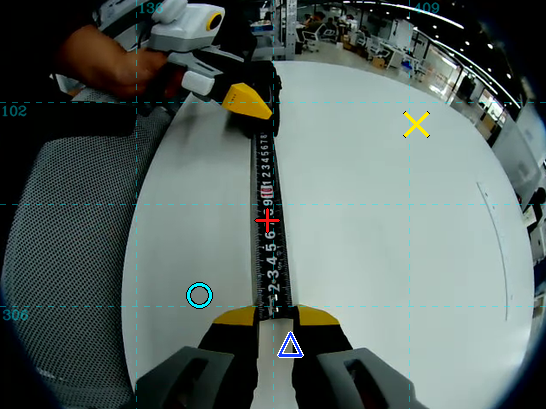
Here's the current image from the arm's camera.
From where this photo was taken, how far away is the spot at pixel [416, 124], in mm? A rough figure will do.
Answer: The spot at pixel [416, 124] lies at roughly 249 mm from the camera.
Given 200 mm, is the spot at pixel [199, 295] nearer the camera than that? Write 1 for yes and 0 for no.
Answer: 1
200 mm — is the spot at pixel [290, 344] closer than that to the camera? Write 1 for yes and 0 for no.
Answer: 1
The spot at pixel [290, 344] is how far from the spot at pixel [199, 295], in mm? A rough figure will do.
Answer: The actual distance between the spot at pixel [199, 295] and the spot at pixel [290, 344] is close to 81 mm.
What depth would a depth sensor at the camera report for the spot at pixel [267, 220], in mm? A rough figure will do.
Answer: The depth at the spot at pixel [267, 220] is 136 mm.
